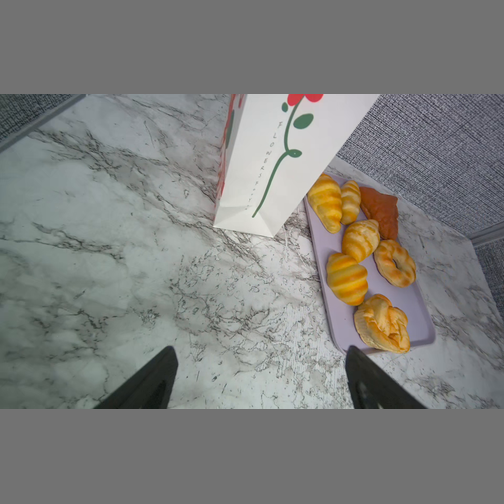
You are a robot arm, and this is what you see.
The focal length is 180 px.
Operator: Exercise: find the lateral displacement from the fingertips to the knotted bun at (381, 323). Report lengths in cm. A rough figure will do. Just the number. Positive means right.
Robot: +20
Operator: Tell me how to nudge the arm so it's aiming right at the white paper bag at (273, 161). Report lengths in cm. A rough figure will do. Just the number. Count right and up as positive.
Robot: +2, +9
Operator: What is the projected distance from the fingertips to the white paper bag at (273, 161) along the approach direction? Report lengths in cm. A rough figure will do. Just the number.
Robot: 16
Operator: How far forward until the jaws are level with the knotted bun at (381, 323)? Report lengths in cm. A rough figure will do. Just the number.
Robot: 14
